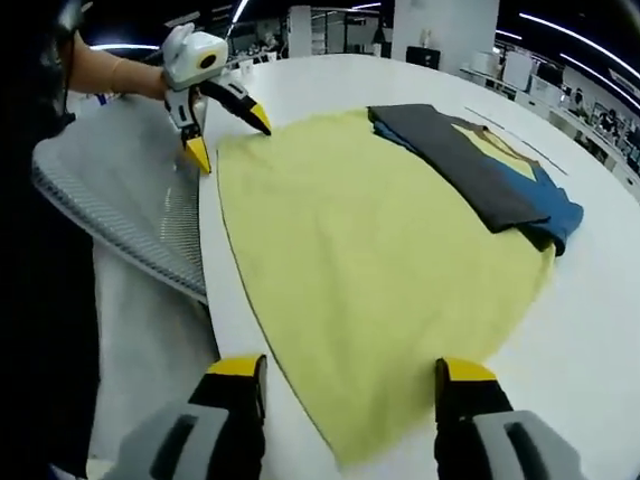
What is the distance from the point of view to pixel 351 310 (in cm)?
13.4

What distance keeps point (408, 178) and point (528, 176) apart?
20.1cm

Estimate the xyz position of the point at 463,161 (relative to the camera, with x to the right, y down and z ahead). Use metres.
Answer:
(0.170, -0.097, 0.235)

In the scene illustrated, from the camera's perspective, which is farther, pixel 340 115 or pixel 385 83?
pixel 385 83

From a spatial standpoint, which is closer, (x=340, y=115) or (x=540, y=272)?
(x=540, y=272)

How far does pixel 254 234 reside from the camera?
18.3 centimetres

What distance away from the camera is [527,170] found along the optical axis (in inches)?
9.20

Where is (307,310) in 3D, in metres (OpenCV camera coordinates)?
(-0.008, 0.042, 0.137)

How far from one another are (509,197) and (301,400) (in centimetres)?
26.2

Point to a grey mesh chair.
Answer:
(126,209)

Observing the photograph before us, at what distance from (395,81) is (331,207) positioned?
2.119ft

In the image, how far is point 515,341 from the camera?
10.4 cm

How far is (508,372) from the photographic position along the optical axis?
9.3cm

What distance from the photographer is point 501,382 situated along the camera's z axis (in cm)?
9.0

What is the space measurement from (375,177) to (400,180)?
0.024m

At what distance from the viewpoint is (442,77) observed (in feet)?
2.465

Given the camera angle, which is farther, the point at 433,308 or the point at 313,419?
the point at 433,308

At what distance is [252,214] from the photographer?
0.654 feet
